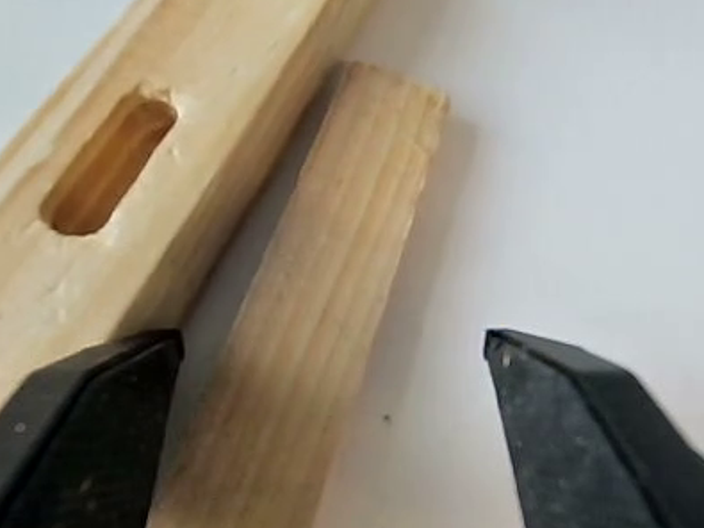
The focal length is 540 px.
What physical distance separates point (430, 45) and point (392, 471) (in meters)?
0.106

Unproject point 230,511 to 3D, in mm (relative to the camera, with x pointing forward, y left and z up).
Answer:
(85, 20, -40)

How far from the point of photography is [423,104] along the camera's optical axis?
12.7 cm

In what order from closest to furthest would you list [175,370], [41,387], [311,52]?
[41,387] → [175,370] → [311,52]

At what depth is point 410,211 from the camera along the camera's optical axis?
0.376ft

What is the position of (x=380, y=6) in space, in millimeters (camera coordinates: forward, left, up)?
(148, -7, 67)

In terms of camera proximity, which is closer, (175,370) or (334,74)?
(175,370)

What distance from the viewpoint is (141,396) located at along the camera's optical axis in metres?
0.081

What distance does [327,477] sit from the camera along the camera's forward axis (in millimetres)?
89

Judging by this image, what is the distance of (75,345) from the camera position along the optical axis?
0.086 m

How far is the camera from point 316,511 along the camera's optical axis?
3.38 inches

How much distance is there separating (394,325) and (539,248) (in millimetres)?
39

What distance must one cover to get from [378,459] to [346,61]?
9.7cm

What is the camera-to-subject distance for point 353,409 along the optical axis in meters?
0.104

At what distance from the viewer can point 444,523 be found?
9.5 cm

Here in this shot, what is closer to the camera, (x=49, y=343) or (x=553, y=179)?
(x=49, y=343)

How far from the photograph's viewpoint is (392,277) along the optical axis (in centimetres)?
10.7

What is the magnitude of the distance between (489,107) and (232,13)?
64mm

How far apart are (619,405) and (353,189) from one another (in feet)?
0.223

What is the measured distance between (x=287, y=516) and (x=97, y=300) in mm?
47

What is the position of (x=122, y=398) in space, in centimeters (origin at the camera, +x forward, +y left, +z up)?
(7.4, 3.2, -1.9)

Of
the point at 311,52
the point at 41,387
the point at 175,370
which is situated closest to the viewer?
the point at 41,387
